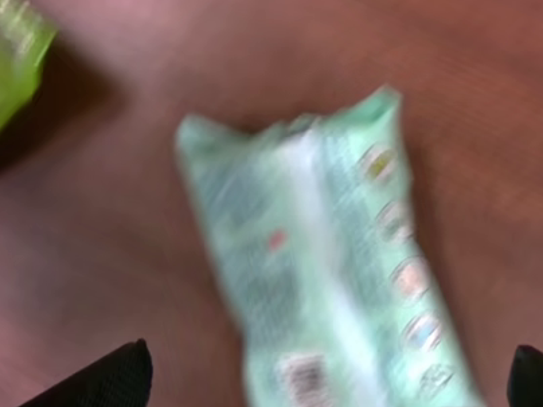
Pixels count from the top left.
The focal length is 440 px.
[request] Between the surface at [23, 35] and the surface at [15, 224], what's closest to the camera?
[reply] surface at [23, 35]
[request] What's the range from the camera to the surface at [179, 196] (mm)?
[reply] 184
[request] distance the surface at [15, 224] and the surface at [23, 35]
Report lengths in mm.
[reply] 80
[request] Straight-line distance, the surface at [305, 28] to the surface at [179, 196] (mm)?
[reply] 85
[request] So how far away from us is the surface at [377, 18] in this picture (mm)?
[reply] 167
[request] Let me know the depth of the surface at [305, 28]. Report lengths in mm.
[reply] 173
